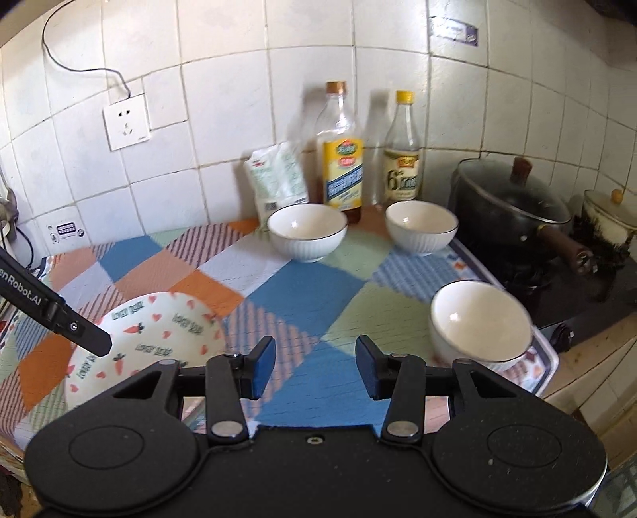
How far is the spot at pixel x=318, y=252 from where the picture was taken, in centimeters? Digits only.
42.3
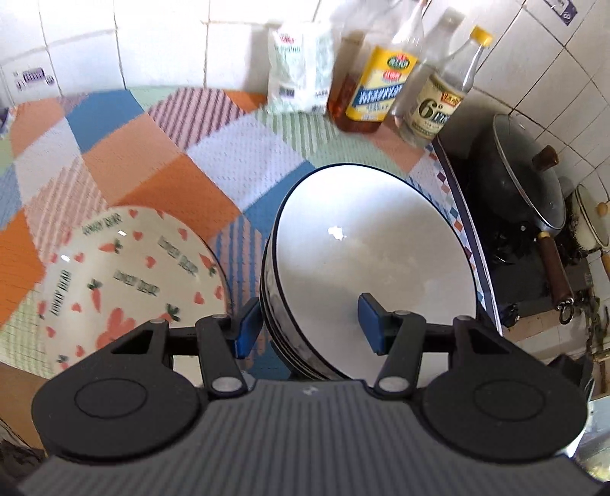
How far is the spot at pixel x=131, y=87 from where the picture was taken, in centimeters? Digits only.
37.5
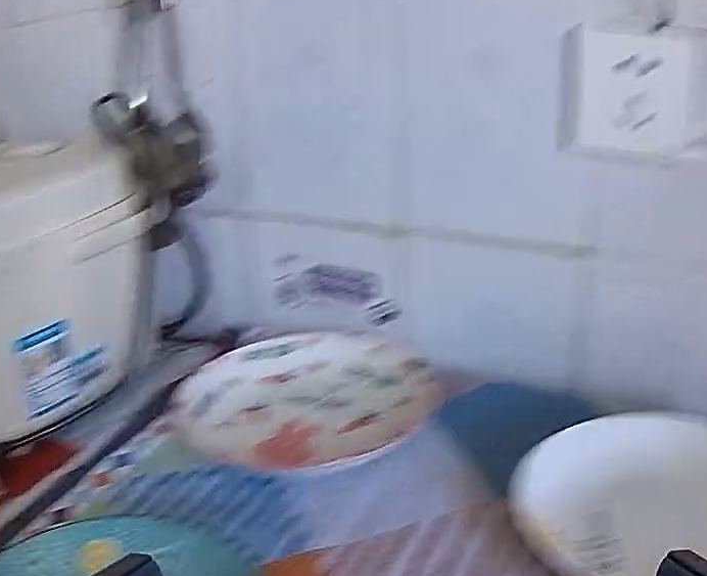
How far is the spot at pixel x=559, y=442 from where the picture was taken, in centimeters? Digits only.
50.6
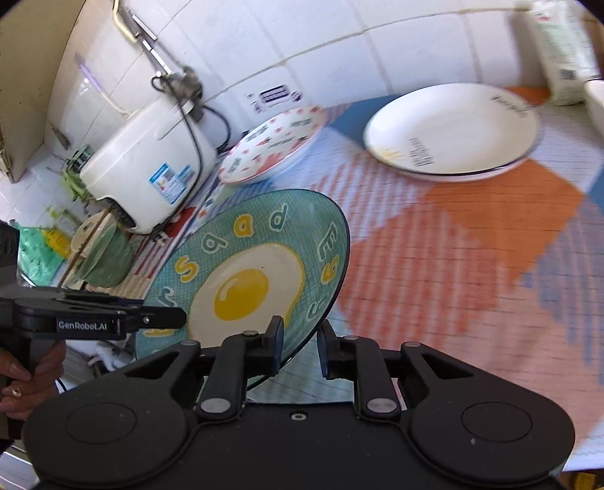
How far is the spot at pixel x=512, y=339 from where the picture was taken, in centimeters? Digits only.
14.0
